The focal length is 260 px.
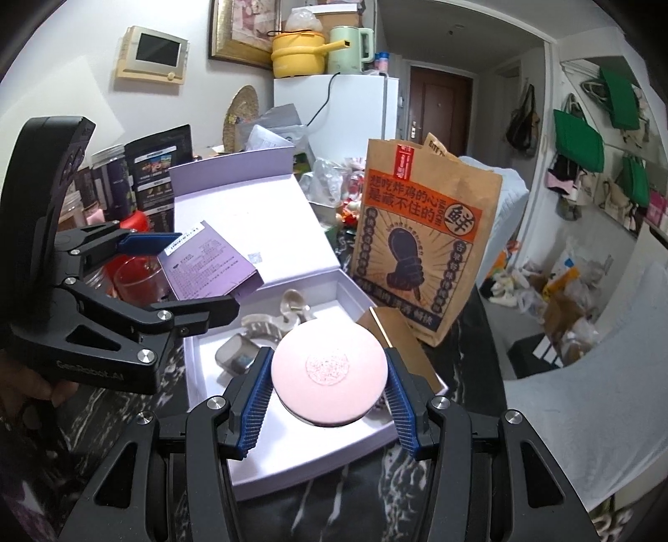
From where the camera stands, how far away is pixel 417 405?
7.7 centimetres

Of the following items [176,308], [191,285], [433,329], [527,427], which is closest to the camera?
[527,427]

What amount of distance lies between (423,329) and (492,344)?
12.0 centimetres

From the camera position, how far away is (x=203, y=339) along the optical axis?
31.5 cm

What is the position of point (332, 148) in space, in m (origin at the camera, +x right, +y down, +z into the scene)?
(0.012, -0.548, 0.931)

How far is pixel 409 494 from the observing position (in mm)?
170

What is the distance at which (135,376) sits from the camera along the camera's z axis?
0.072m

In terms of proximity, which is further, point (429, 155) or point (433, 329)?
point (433, 329)

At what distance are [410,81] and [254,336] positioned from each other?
3.871 meters

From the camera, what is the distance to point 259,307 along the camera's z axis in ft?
1.095

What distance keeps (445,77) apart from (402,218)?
3.828 metres

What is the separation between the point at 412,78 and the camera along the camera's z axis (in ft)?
8.416

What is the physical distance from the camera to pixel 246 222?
36.6cm

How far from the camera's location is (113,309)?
8.4cm

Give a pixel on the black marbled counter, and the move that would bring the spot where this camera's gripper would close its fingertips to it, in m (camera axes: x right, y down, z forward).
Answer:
(334, 505), offset (0.004, 0.159, 0.036)

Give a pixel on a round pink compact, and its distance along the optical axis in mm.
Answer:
[328,371], 101 mm

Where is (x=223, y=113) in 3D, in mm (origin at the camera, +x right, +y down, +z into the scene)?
(-371, -605, 706)

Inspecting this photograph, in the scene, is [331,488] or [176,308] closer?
[176,308]

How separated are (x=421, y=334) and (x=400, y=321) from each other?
9.4 centimetres
